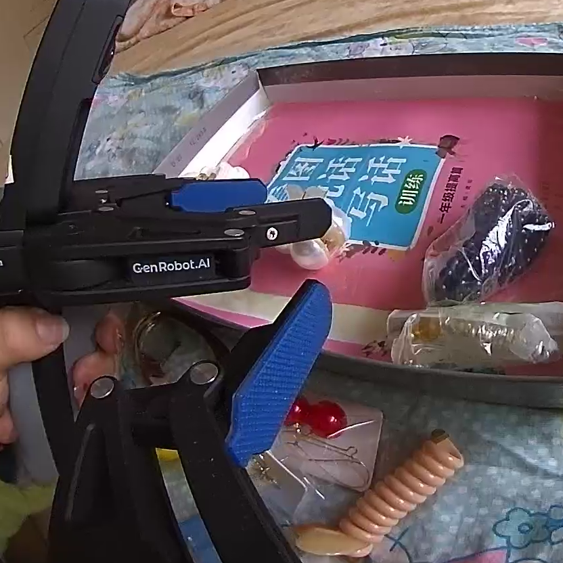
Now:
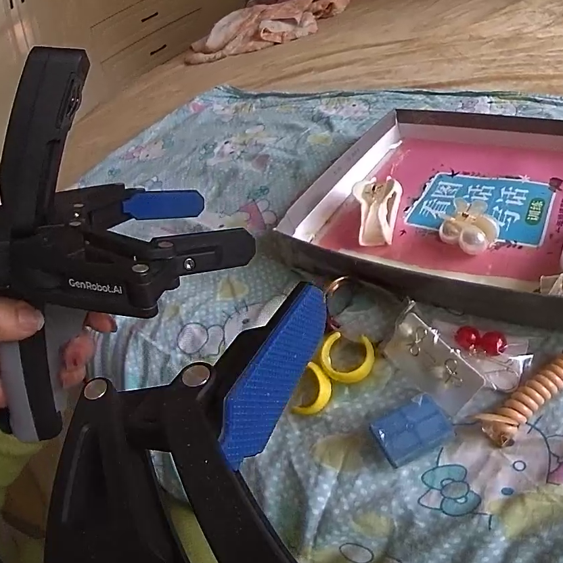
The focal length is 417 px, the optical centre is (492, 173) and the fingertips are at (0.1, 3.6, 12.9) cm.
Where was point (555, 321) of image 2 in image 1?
[417, 387]
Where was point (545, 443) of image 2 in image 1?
out of view
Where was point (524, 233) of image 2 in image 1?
[391, 227]
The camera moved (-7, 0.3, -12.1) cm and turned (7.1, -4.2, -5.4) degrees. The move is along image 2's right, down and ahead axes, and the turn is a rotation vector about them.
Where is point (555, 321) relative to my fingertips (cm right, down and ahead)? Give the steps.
Match in image 1: (417, 387)
Lens distortion: too large to triangulate
Depth by eye: about 26.1 cm
Right of the camera: about 4.2 cm
Down from the camera: about 9.8 cm
Offset = (right, down, depth) - fingertips = (4.2, 9.8, 26.1) - (0.1, 3.6, 12.9) = (4.1, 6.2, 13.2) cm
If I closed now, would that point be between the fingertips? no
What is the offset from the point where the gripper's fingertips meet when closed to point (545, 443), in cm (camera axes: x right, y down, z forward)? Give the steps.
Match in image 1: out of view, so can't triangulate
Depth by eye: about 20.5 cm
Right of the camera: about 3.1 cm
Down from the camera: about 15.8 cm
Offset = (right, down, depth) - fingertips = (3.1, 15.8, 20.5) - (0.1, 3.6, 12.9) = (3.0, 12.2, 7.6) cm
If I closed now, would that point be between the fingertips? no
